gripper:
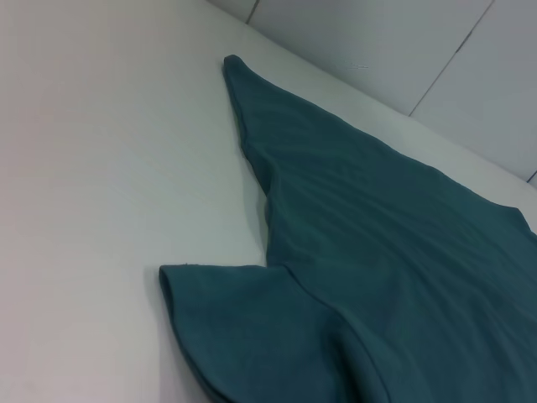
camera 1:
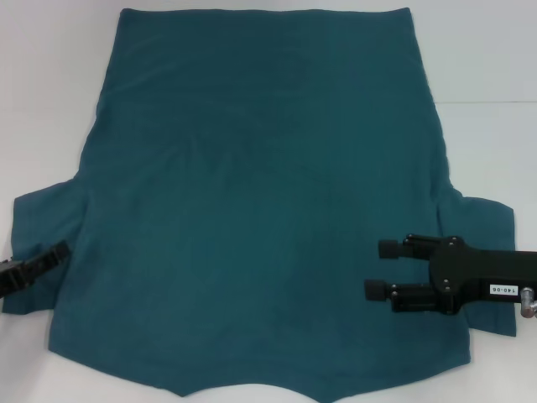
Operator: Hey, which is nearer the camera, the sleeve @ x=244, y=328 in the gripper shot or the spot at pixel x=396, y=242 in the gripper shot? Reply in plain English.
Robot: Out of the sleeve @ x=244, y=328 in the gripper shot and the spot at pixel x=396, y=242 in the gripper shot, closest to the camera is the sleeve @ x=244, y=328 in the gripper shot.
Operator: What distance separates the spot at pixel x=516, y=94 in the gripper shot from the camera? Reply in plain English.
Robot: The range from the camera to the spot at pixel x=516, y=94 in the gripper shot is 1116 millimeters.
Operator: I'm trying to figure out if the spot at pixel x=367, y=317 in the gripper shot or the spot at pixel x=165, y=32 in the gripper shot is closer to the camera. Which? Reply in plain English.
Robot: Of the spot at pixel x=367, y=317 in the gripper shot and the spot at pixel x=165, y=32 in the gripper shot, the lower depth value goes to the spot at pixel x=367, y=317 in the gripper shot.
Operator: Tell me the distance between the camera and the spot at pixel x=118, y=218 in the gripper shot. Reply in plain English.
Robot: The spot at pixel x=118, y=218 in the gripper shot lies at roughly 276 millimeters from the camera.
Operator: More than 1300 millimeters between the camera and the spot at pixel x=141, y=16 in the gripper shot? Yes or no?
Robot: no
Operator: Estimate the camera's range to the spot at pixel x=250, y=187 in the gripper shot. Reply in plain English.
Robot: As far as I can tell, the spot at pixel x=250, y=187 in the gripper shot is 398 millimeters from the camera.
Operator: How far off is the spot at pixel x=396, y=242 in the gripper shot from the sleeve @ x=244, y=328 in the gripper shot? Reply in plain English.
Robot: The sleeve @ x=244, y=328 in the gripper shot and the spot at pixel x=396, y=242 in the gripper shot sit about 243 millimeters from each other.
